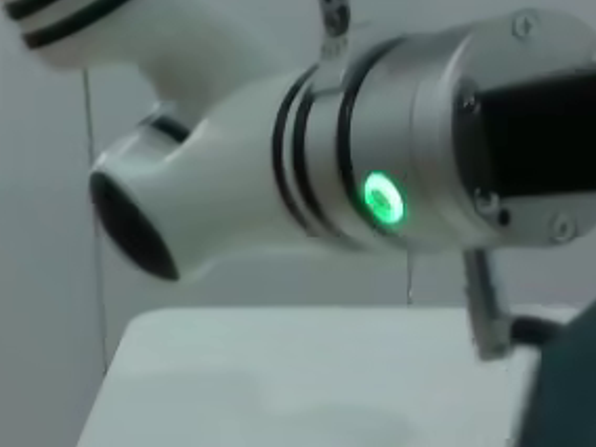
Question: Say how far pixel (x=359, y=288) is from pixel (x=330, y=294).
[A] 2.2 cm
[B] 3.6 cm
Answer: [B]

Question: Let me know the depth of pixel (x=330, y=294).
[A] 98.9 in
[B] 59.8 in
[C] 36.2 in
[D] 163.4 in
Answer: [B]

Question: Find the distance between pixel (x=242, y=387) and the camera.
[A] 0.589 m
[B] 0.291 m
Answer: [A]

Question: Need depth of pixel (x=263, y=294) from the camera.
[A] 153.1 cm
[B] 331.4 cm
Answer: [A]

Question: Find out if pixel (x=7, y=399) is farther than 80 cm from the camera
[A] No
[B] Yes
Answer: [B]

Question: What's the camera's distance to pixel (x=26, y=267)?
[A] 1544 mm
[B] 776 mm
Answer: [A]

